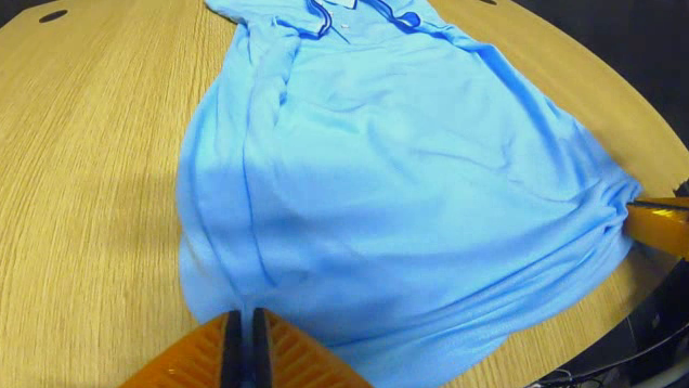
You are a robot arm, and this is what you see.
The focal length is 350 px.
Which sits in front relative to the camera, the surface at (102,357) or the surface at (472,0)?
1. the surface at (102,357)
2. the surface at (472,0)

1

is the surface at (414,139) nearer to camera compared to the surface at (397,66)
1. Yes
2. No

1

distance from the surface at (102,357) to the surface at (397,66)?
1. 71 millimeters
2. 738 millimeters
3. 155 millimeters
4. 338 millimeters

4

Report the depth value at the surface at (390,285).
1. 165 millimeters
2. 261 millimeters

1

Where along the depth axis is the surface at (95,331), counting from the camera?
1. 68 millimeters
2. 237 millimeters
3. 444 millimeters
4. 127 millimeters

4

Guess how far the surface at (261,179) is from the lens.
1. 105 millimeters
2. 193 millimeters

2

